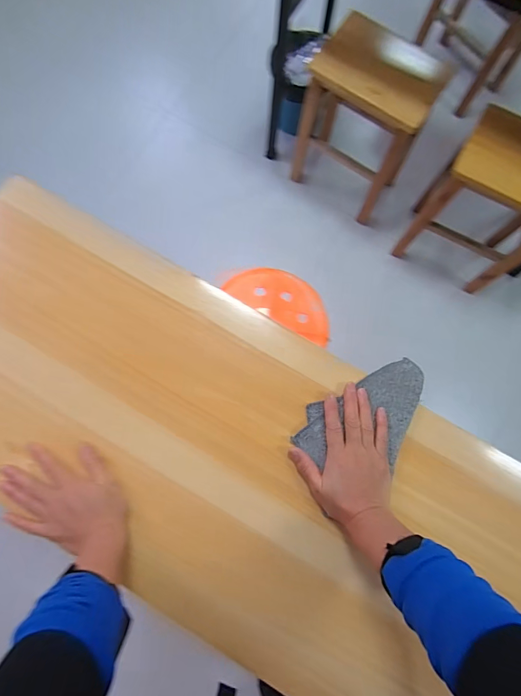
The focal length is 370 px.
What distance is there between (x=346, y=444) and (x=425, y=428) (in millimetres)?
118

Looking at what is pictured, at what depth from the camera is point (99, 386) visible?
1.701ft

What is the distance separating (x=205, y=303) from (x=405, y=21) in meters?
1.363

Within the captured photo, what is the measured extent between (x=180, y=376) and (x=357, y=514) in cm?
29.3

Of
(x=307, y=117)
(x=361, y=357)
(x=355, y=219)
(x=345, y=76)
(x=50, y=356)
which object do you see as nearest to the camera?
(x=50, y=356)

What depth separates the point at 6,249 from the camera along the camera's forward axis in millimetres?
542

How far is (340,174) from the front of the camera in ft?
4.490

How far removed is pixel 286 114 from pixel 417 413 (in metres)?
1.172

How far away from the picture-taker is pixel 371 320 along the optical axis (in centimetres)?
151.8

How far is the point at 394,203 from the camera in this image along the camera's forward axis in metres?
1.335

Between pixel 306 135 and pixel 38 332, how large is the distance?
100.3 cm

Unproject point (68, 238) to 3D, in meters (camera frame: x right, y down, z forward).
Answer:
(-0.282, -0.161, 0.550)

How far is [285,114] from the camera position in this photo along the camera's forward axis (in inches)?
50.12

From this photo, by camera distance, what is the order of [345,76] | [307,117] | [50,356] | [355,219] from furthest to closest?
[355,219], [307,117], [345,76], [50,356]

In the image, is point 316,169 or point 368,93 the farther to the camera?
point 316,169

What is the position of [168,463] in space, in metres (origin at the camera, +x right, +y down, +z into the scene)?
(-0.127, 0.160, 0.520)

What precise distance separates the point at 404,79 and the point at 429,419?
89.1cm

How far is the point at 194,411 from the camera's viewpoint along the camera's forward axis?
533 mm

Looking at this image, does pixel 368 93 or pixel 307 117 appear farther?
pixel 307 117

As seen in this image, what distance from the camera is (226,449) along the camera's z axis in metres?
0.523

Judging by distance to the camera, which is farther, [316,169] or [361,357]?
[361,357]

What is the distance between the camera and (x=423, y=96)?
0.951m

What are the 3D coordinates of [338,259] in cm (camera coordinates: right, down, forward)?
(29.1, -32.8, 139.4)
